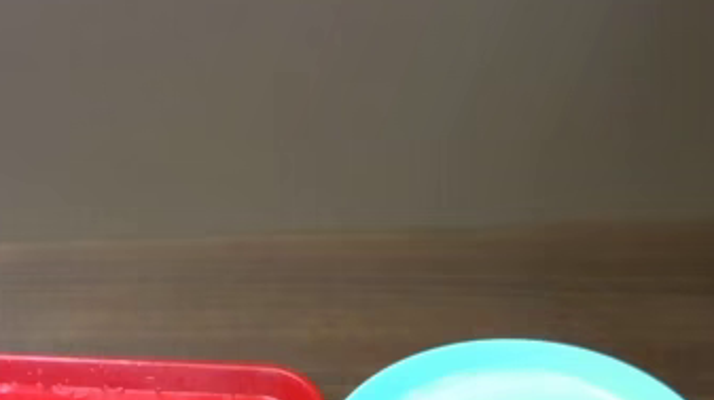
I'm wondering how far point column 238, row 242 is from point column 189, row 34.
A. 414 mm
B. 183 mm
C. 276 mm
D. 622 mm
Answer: B
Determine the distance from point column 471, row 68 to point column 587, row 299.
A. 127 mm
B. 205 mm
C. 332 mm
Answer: B
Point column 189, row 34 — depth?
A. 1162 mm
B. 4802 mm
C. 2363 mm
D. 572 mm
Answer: D
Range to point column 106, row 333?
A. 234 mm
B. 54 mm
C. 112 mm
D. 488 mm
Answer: D
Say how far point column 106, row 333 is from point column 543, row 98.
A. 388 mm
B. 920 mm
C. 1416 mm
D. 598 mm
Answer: A
